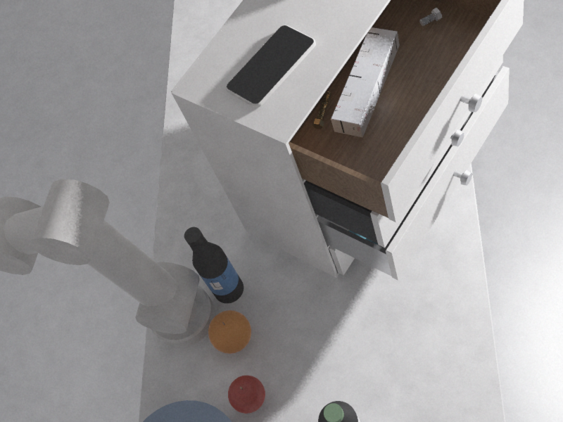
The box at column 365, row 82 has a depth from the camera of 1.31 metres.
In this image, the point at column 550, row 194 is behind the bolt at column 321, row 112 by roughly 1.14 metres.
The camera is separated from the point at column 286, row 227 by 1.50 metres.
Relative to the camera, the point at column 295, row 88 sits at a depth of 1.23 metres.
